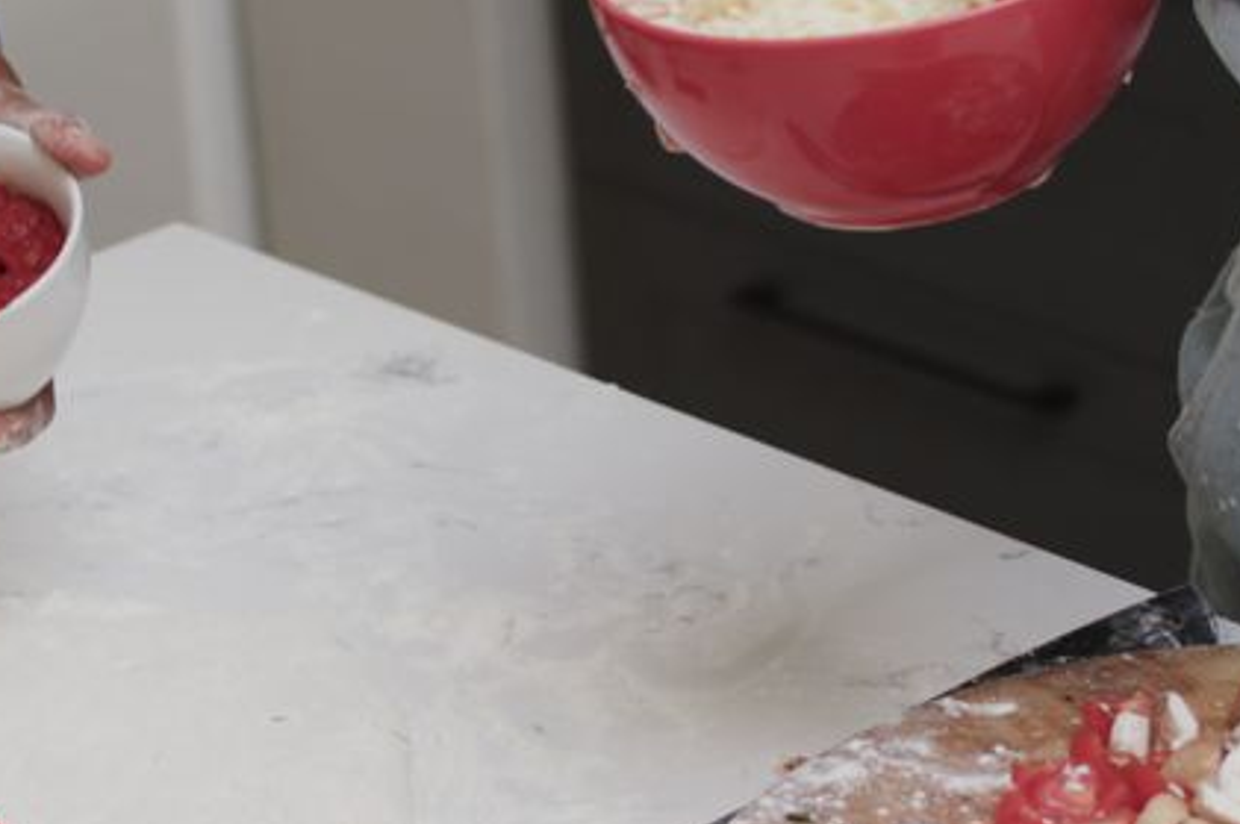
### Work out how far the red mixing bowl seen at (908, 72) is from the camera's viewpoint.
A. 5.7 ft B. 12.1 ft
A.

